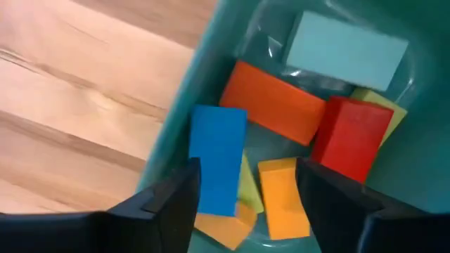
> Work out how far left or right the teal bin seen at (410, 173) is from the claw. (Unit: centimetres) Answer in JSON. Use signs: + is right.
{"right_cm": 9.7}
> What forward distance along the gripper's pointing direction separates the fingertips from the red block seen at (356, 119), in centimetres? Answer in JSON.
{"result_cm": 2.4}
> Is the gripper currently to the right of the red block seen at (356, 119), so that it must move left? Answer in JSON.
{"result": false}
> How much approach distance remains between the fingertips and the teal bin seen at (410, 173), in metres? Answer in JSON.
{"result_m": 0.022}
